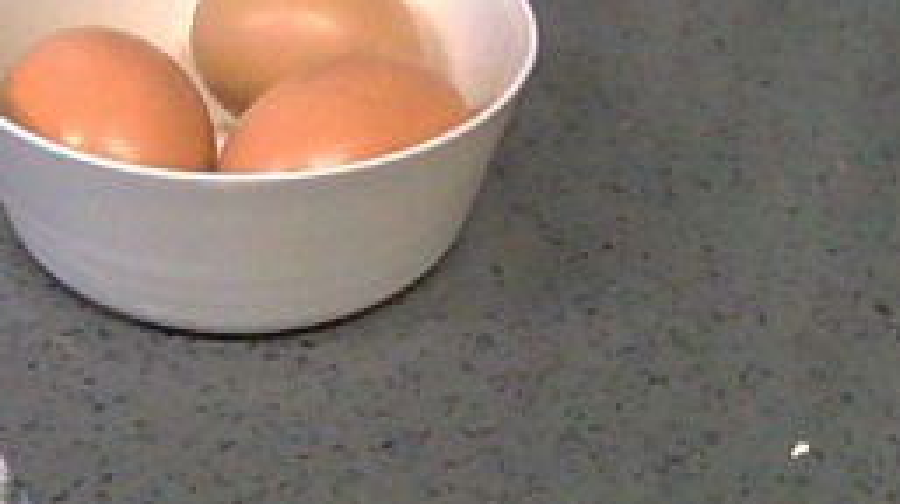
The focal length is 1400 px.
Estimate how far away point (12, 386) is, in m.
0.256
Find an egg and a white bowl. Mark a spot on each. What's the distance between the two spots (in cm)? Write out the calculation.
Egg: pixel (113, 96), depth ≈ 26.6 cm
White bowl: pixel (197, 253), depth ≈ 24.6 cm
Gap across the image ≈ 3.3 cm
Depth gap = 26.6 - 24.6 = 2.0 cm
Distance = √(gap across the image² + depth gap²) = √(3.3² + 2.0²) = 3.9 cm
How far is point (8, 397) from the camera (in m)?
0.254
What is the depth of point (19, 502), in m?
0.232
